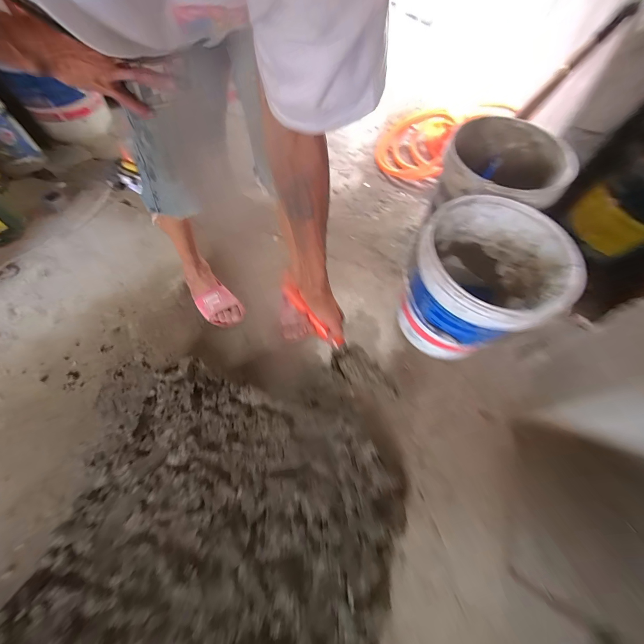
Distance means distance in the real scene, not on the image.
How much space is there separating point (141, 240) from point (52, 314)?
14.10 inches

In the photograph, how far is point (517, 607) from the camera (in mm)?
559

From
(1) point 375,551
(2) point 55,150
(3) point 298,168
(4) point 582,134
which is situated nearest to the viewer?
(3) point 298,168

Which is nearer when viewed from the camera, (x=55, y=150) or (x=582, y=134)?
(x=582, y=134)

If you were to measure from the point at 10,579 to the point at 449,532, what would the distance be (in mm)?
893

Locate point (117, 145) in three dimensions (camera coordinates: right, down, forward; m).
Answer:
(-0.848, -0.733, 1.172)

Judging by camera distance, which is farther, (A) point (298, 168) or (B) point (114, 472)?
(B) point (114, 472)

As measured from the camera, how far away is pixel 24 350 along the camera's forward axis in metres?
0.789

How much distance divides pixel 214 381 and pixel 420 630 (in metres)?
0.673

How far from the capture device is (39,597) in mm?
500

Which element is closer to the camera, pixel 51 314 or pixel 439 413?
pixel 439 413

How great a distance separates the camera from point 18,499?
0.608 meters

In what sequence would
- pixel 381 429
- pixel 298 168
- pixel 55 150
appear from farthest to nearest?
pixel 55 150 → pixel 381 429 → pixel 298 168

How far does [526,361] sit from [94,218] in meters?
1.455

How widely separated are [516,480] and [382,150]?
1280 millimetres

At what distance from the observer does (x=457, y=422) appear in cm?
74.5

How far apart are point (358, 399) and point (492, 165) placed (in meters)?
0.808

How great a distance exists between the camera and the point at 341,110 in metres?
0.266

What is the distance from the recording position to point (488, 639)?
538 mm

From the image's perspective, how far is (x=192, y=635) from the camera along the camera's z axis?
498 millimetres

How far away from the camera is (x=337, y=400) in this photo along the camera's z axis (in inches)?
28.69

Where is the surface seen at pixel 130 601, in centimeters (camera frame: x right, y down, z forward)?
(-34.6, 50.4, 50.9)

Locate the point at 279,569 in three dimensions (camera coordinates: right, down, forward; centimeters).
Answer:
(-8.2, 48.0, 54.7)
